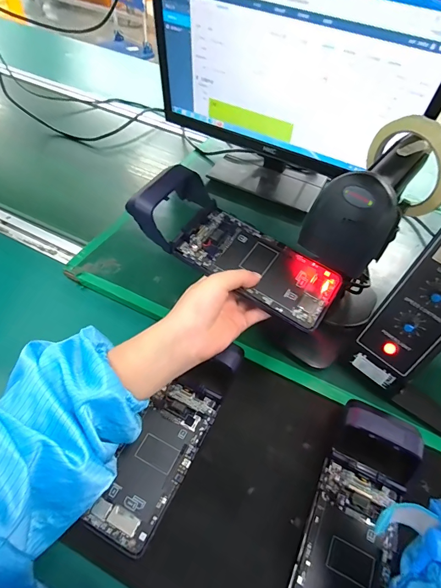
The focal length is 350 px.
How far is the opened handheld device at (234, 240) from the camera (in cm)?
35.7
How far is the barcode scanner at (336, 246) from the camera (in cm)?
38.8
